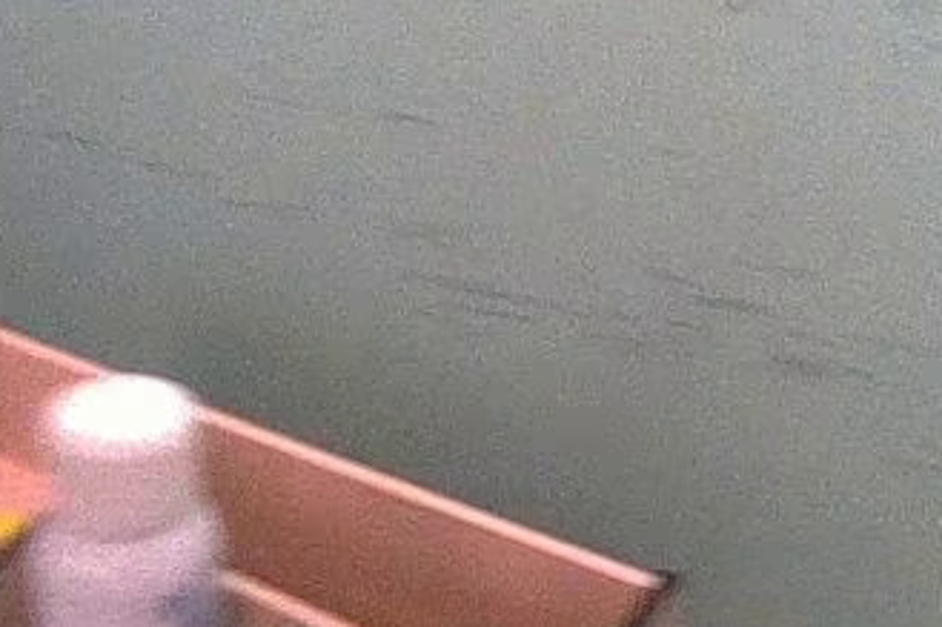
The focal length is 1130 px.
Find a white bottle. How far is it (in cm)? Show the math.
Pixel: (124, 559)
Edges: (30, 577), (219, 569)
Span in pixels = √((219 − 30)² + (577 − 569)²) = 189 px
Physical span ≈ 4.4 cm
Depth = focal length × physical span ÷ span in pixels = 1130 × 4.4 ÷ 189 = 26.3 cm
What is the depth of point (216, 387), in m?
0.506
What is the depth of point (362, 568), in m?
0.358
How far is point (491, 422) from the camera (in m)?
0.443
